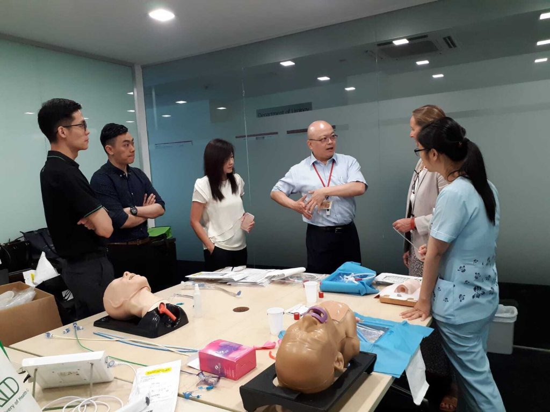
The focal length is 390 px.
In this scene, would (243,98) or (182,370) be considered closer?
(182,370)

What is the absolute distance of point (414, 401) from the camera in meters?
1.31

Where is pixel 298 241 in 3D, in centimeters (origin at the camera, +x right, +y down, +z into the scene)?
(26, 39, 432)

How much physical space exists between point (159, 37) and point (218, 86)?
0.87 meters

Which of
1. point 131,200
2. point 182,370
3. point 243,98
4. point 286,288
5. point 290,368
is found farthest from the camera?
point 243,98

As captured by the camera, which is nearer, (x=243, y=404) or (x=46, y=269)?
(x=243, y=404)

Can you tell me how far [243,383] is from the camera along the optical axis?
1.22 meters

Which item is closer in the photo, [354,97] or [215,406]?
[215,406]

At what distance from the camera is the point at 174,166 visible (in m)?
5.07

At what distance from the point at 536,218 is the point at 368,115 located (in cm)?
169

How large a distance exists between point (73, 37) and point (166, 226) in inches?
88.5

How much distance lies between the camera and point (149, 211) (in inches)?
114

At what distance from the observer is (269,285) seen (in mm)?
2260

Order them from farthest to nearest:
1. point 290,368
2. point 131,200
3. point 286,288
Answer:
point 131,200
point 286,288
point 290,368

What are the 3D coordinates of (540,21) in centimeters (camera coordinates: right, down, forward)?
(210, -147, 306)

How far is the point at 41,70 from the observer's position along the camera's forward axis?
402 centimetres

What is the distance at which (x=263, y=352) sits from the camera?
1424mm

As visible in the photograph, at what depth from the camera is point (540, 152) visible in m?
3.12

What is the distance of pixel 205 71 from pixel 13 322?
3448mm

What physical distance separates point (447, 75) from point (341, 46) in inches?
42.1

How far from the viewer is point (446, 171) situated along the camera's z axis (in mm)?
1725

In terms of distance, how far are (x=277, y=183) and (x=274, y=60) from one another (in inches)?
70.7

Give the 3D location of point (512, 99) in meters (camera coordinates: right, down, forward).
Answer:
(1.96, -0.88, 3.18)
